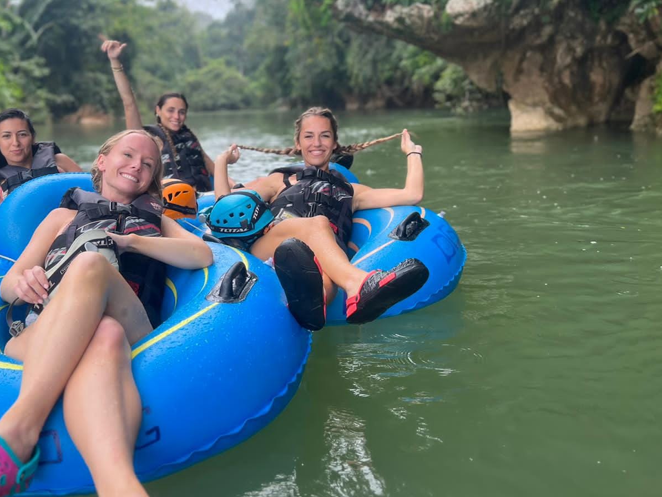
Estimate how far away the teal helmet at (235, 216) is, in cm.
331.2
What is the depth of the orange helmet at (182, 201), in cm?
377.1
